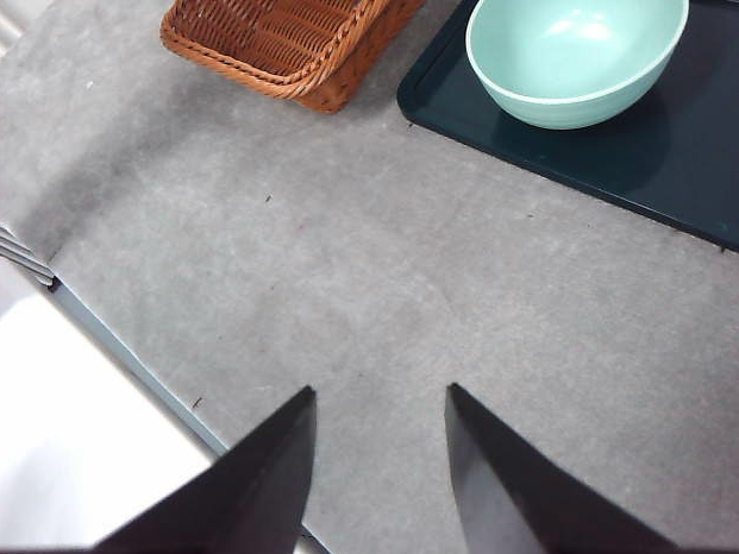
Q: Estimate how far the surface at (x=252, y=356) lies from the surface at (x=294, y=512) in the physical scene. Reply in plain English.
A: The Euclidean distance from the surface at (x=294, y=512) to the surface at (x=252, y=356) measures 26.9 cm.
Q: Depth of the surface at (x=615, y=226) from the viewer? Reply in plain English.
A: From the viewpoint of this photo, the surface at (x=615, y=226) is 30.9 cm away.
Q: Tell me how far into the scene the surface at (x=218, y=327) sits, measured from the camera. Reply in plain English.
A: From where the picture was taken, the surface at (x=218, y=327) is about 38.3 cm away.
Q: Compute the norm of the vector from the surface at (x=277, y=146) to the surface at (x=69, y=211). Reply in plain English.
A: Going straight from the surface at (x=277, y=146) to the surface at (x=69, y=211) covers 21.4 cm.
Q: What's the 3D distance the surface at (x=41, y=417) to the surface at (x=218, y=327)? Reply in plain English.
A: The vector from the surface at (x=41, y=417) to the surface at (x=218, y=327) has a length of 15.5 cm.
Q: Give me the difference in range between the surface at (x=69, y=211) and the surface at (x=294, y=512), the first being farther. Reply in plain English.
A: The depth of the surface at (x=69, y=211) exceeds that of the surface at (x=294, y=512) by 39.4 cm.
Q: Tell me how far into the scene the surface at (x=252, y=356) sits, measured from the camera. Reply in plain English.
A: In camera coordinates, the surface at (x=252, y=356) has a depth of 36.3 cm.
